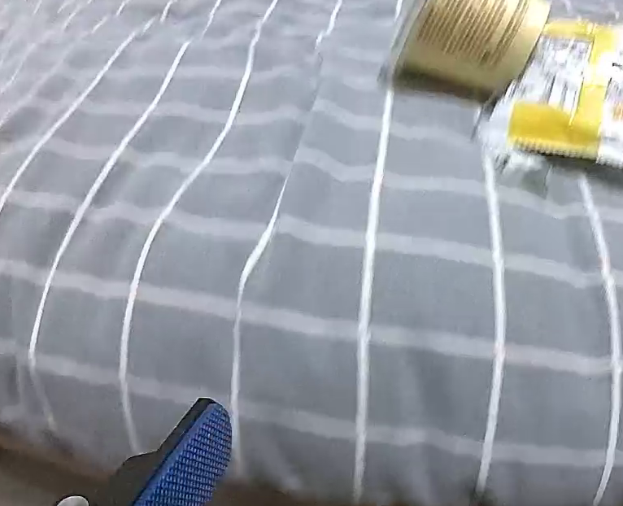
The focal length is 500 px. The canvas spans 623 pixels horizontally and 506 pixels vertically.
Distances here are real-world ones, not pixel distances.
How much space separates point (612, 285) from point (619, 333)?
21mm

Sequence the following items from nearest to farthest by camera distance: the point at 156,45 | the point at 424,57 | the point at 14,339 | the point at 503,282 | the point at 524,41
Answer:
the point at 503,282 → the point at 14,339 → the point at 524,41 → the point at 424,57 → the point at 156,45

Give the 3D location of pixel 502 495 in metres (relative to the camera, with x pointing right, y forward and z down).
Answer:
(0.069, 0.165, 0.093)

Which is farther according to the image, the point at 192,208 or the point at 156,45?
the point at 156,45

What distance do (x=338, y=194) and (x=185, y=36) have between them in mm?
203

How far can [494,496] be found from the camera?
166 millimetres

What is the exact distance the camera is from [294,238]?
0.646 ft

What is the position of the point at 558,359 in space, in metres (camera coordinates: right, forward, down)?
(0.089, 0.164, 0.040)

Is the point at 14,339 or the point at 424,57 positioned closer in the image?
the point at 14,339

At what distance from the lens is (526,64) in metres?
0.239

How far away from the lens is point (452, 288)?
0.179 meters

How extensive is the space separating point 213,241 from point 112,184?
0.230ft

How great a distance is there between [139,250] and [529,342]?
0.162 m

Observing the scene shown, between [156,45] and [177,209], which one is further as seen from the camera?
[156,45]

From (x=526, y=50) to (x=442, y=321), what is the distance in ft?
0.496

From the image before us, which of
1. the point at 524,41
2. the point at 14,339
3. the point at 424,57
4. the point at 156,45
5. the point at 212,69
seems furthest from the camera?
the point at 156,45

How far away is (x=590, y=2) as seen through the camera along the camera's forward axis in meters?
0.384

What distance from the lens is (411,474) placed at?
0.173 meters

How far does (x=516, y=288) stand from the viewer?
177mm

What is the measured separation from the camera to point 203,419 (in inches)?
4.20

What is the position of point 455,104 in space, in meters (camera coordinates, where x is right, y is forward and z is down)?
(0.075, 0.254, -0.081)

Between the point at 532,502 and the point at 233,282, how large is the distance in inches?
5.68

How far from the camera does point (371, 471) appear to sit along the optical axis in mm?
177
